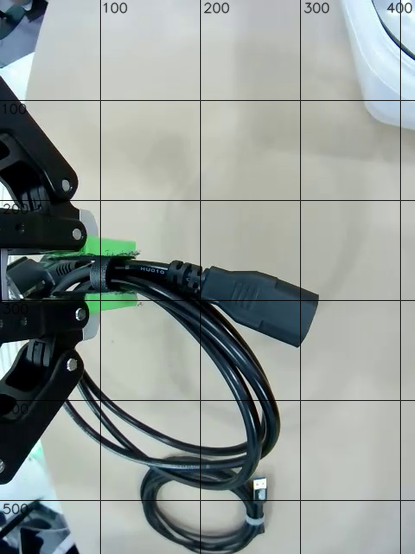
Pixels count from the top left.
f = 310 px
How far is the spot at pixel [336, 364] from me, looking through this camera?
0.240 metres
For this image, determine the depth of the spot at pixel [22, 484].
0.492 metres
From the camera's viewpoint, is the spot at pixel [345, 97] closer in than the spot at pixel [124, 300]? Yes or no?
no
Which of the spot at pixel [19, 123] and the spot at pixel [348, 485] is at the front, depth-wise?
the spot at pixel [19, 123]
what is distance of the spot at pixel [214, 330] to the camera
0.123 metres
